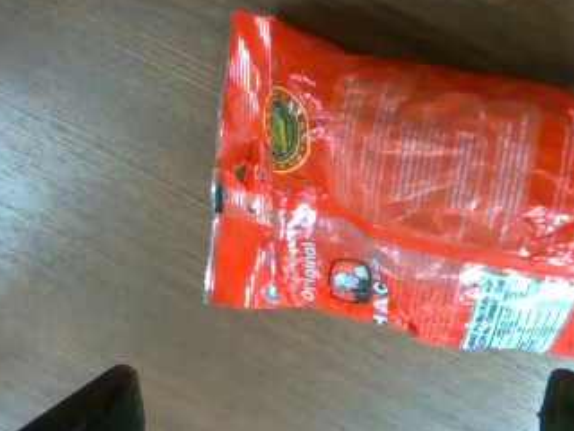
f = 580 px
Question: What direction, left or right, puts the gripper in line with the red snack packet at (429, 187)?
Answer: Right

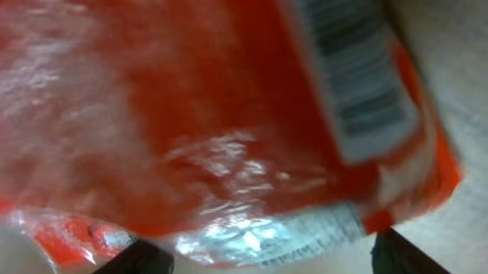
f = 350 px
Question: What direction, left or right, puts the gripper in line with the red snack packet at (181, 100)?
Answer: Left

